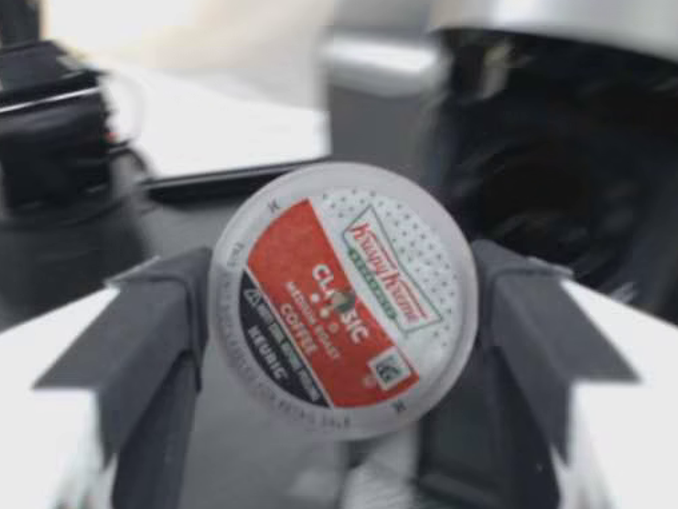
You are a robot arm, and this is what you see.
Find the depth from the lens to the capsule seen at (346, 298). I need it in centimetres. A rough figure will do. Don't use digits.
Twelve centimetres.
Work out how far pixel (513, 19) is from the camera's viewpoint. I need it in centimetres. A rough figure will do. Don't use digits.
Twenty-six centimetres.
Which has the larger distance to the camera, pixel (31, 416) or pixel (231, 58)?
Pixel (231, 58).
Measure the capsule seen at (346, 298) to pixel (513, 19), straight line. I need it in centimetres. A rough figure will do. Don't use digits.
Seventeen centimetres.
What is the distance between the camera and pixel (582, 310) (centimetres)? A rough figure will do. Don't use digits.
Nine centimetres.
